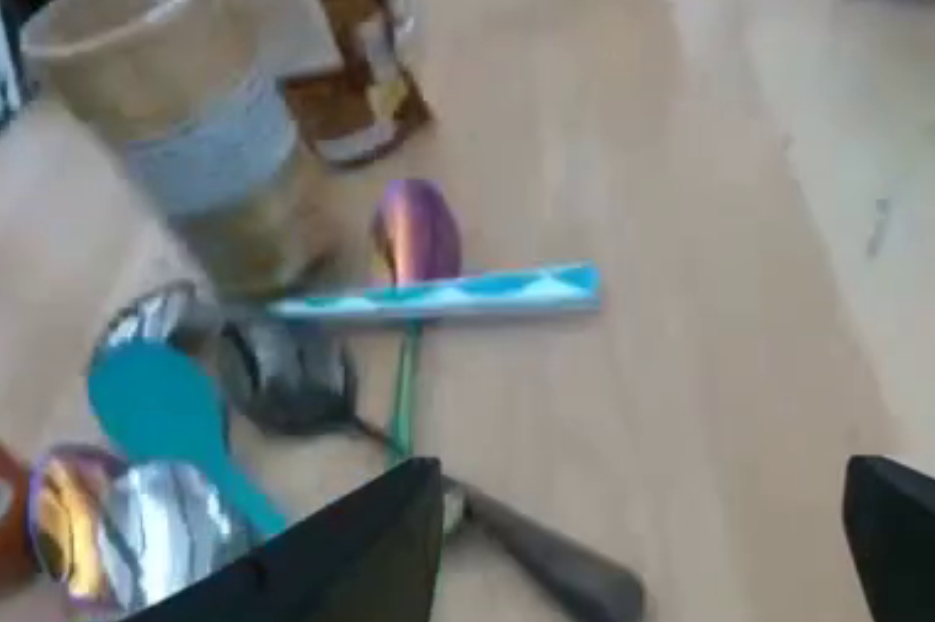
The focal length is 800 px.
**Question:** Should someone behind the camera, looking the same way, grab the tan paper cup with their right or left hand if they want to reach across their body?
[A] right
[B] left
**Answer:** [A]

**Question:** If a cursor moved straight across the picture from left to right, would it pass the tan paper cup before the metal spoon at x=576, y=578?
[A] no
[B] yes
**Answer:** [B]

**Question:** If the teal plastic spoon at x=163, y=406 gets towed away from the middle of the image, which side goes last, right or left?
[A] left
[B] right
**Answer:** [B]

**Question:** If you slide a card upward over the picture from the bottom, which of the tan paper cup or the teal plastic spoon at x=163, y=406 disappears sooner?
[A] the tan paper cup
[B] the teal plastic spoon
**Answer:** [B]

